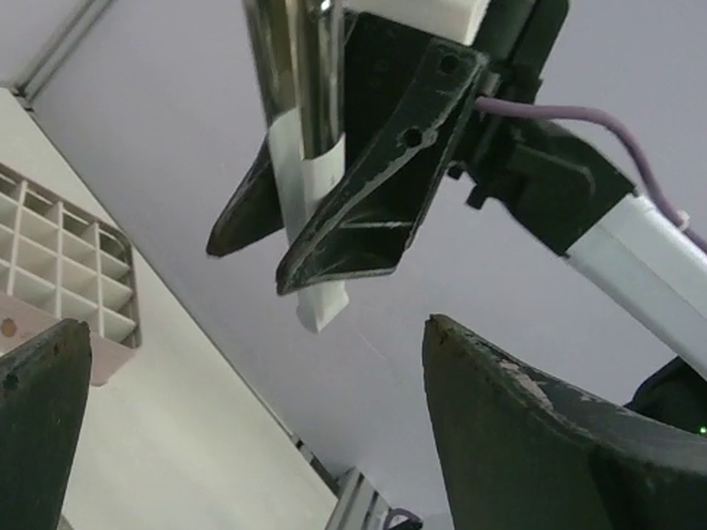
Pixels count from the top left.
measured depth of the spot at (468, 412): 4.7 inches
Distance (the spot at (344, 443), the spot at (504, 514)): 31.8 inches
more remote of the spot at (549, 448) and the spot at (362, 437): the spot at (362, 437)
